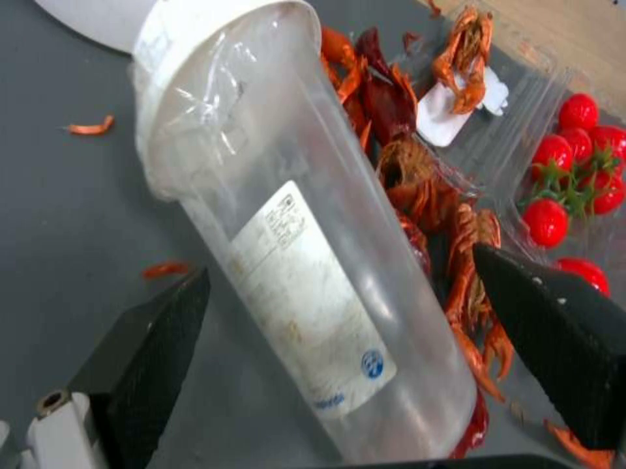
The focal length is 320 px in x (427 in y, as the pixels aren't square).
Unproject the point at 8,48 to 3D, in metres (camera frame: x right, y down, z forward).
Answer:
(-0.173, -0.080, 0.176)

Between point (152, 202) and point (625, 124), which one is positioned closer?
point (152, 202)

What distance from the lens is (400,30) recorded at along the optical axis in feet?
0.944

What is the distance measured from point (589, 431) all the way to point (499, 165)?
0.630 ft

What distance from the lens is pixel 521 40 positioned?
33.9 centimetres

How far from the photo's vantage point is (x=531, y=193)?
0.231 meters

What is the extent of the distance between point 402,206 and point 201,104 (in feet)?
0.352

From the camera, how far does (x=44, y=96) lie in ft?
0.565

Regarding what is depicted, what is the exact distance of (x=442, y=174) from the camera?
0.659ft

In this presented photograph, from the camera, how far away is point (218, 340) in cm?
15.4

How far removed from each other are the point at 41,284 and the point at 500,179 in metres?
0.273

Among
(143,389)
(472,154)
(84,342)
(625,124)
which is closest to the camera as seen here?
(143,389)

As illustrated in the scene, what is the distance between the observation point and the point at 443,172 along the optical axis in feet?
0.672

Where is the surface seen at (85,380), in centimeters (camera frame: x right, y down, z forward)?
(-5.3, 2.5, 7.2)

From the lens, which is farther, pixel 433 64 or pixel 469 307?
pixel 433 64

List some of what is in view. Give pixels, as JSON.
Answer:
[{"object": "clear plastic cup", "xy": [294, 262]}]

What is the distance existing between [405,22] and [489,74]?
84 millimetres

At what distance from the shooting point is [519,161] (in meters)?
0.236
